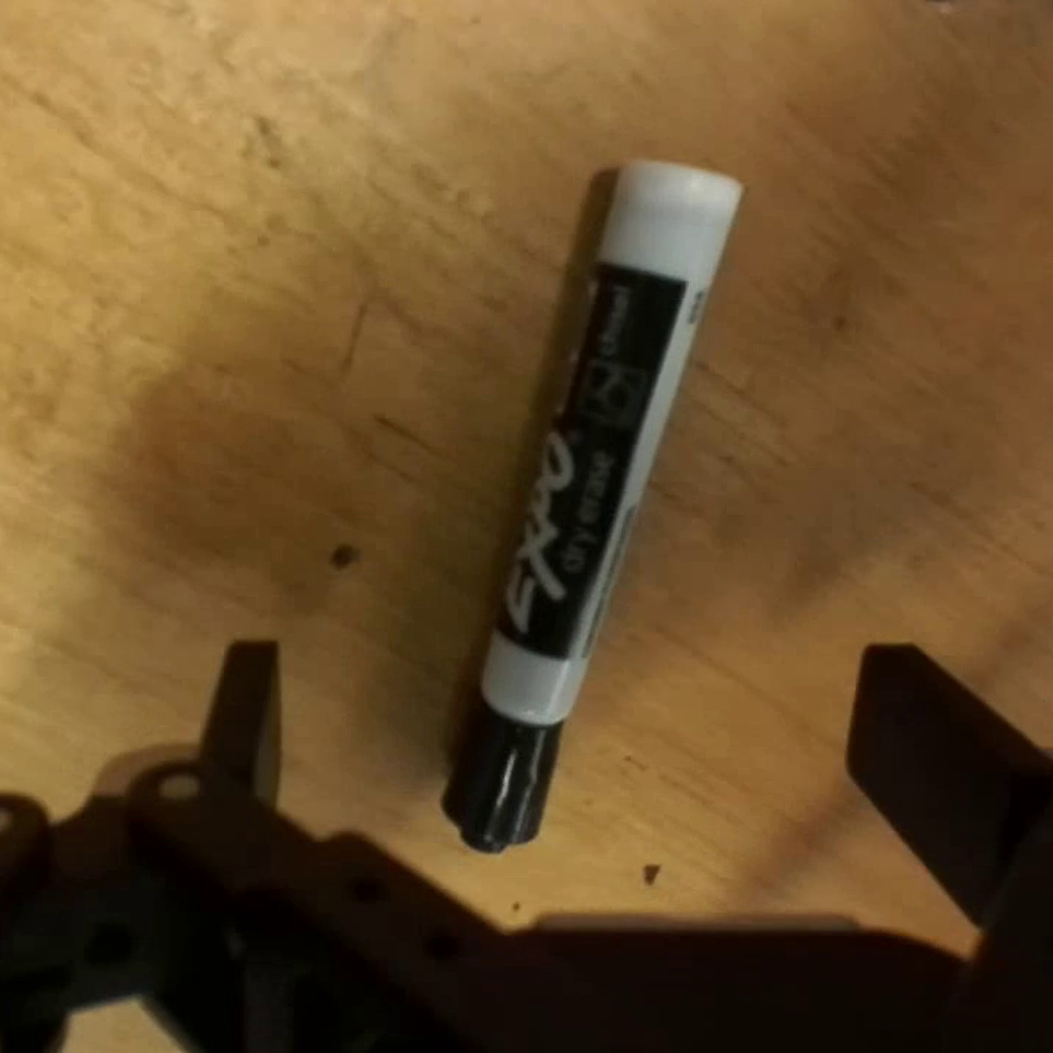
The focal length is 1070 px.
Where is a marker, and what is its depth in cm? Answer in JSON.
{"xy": [673, 202], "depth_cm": 15.8}
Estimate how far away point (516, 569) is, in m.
0.180
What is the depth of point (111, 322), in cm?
17.0
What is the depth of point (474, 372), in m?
0.179
